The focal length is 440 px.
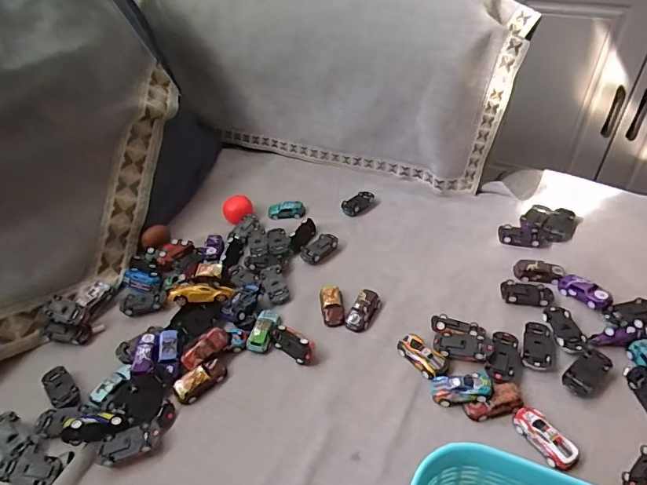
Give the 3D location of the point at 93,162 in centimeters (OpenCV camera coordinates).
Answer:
(-37.1, -13.0, 71.0)

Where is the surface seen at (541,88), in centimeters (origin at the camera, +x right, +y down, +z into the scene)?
(58.3, -41.3, 117.8)

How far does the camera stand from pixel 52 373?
0.557 meters

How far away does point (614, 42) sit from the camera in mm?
1040

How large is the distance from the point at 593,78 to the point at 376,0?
2.364ft

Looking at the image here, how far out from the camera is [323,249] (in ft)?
2.242

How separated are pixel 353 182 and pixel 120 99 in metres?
0.436

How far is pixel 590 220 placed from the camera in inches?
27.37

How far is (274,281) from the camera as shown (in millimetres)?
639

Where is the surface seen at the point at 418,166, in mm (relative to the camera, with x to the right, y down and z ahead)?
(174, -138, 805)

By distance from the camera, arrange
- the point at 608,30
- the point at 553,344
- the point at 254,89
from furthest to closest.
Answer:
the point at 608,30 > the point at 254,89 > the point at 553,344

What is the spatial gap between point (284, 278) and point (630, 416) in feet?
1.455

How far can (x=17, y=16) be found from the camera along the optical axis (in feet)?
2.084

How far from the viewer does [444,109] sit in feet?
2.342

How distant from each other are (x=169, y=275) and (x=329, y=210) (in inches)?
11.48

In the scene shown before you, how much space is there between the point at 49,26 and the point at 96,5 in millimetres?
85

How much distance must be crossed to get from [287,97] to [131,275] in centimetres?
43.0

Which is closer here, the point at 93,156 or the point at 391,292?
the point at 391,292

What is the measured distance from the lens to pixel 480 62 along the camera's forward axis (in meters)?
0.674

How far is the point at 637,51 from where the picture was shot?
1029mm

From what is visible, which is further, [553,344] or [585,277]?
[585,277]

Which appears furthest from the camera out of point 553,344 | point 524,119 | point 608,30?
point 524,119

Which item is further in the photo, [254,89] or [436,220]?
[254,89]
